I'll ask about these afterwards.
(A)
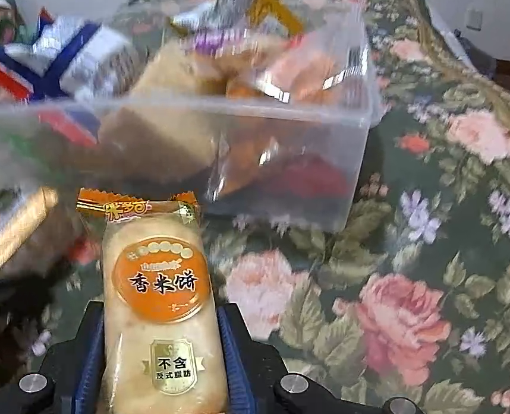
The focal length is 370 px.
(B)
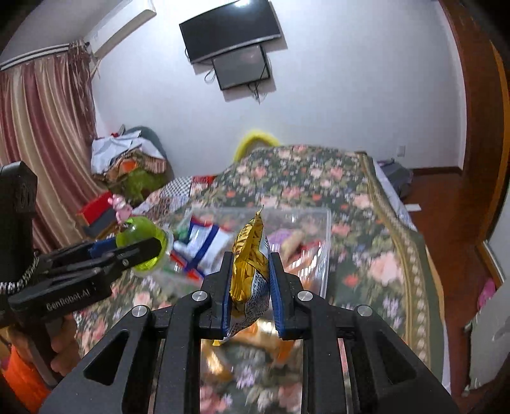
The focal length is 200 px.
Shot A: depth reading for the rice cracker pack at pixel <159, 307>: 96 mm
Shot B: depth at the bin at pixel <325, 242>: 228 mm
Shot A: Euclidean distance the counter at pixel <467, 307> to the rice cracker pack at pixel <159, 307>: 146 mm
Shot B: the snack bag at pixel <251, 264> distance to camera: 98 mm
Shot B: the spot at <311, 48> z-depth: 1009 mm
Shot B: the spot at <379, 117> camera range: 1182 mm
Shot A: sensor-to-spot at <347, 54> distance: 159 mm
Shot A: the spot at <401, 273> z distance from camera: 171 mm
